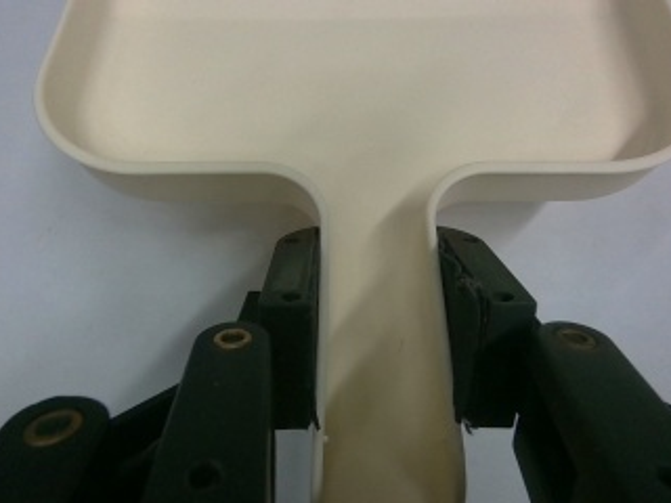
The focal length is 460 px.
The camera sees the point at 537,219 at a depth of 15.6 cm.
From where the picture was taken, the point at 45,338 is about 14.8 cm away.
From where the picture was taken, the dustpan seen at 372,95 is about 13.2 cm away.
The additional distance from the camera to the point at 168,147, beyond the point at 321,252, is 3.2 cm.
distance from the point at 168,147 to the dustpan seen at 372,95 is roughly 5.9 cm
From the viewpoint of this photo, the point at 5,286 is 15.2 cm away.
